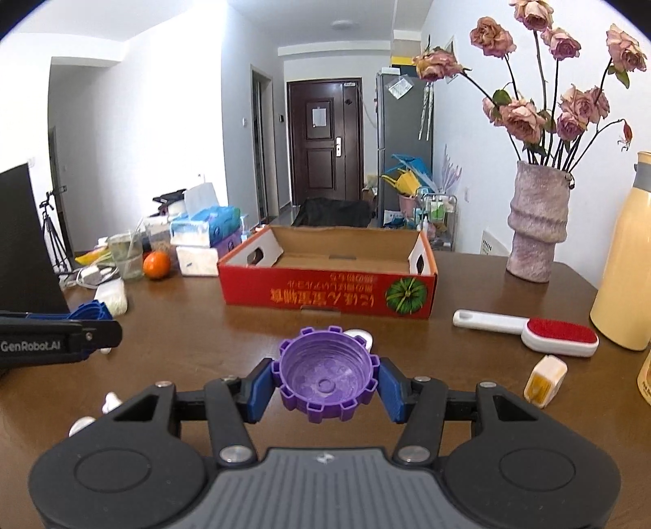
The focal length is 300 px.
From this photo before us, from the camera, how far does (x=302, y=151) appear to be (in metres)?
4.430

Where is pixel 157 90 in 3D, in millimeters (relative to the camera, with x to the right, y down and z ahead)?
(-1735, -2073, 2198)

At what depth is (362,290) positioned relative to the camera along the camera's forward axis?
41.8 cm

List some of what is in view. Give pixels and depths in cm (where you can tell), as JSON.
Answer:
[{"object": "lint brush", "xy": [529, 328], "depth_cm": 34.1}, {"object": "purple notched cap", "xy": [325, 372], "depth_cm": 14.4}, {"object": "yellow flask", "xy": [625, 263]}, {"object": "small yellow box", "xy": [544, 381], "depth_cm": 24.3}, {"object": "vase", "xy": [534, 232], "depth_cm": 47.5}]

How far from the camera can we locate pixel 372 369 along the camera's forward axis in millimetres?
129

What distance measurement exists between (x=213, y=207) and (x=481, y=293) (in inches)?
22.00

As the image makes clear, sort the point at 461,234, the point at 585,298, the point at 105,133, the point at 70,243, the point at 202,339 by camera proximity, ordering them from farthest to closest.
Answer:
1. the point at 70,243
2. the point at 105,133
3. the point at 461,234
4. the point at 585,298
5. the point at 202,339

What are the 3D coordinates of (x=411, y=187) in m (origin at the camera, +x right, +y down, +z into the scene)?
(0.732, -0.932, 2.469)

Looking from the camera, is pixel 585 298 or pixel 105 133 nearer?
pixel 585 298

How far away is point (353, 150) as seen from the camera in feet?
14.179

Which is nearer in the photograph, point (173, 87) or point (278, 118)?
point (173, 87)

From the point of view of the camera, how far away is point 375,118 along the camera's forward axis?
13.219 feet

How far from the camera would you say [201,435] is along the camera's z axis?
0.820ft

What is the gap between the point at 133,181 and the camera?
2.696 m

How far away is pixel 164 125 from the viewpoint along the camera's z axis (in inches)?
93.59

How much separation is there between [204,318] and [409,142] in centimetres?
290.2

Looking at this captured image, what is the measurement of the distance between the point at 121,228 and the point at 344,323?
369.5 cm

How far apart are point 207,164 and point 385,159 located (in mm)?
1746
